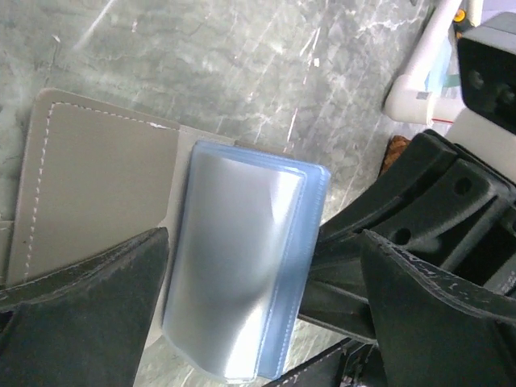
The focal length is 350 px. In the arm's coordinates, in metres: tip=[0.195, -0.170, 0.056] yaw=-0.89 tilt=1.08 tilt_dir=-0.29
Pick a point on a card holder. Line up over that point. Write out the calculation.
Card holder: at (255, 193)
Where the gripper would land: (187, 212)
Error right in the image ≈ -0.001 m
Error up in the image ≈ 0.020 m
Image right, in the arm's axes = (cos(yaw), sin(yaw)) = (cos(-0.89), sin(-0.89)) = (0.629, -0.777)
Image up, in the arm's axes = (-sin(yaw), cos(yaw)) = (0.777, 0.629)
Move = error right × image right + error up × image up = -0.001 × (0.629, -0.777) + 0.020 × (0.777, 0.629) = (0.015, 0.013) m
Goal = tip + move = (0.195, -0.170) + (0.015, 0.013) = (0.210, -0.157) m
Length of the move = √(0.015² + 0.013²) = 0.01985 m
Lined up before the move (within 0.02 m)? 0.01985 < 0.02, so yes
